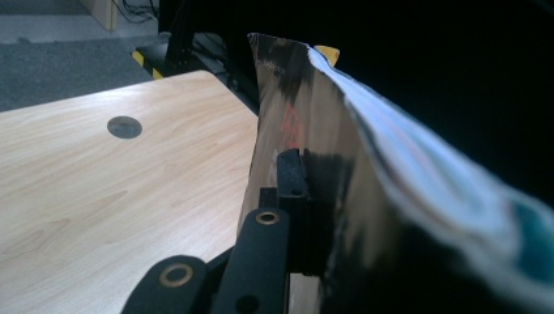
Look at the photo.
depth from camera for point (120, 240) From where the picture was taken, point (120, 240) is about 34.5 cm away.
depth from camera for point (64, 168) From where the picture was taken, point (64, 168) is about 36.8 cm away.
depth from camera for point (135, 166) From where the picture was taken, point (135, 166) is about 41.4 cm away.
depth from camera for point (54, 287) From where the picture was taken, point (54, 287) is about 29.0 cm away.
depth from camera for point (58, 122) From where the picture was taken, point (58, 122) is about 40.5 cm away.
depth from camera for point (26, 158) From where the picture was taken, point (26, 158) is about 35.5 cm away.
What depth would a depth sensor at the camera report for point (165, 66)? The camera is separated from point (165, 66) by 148.1 cm.
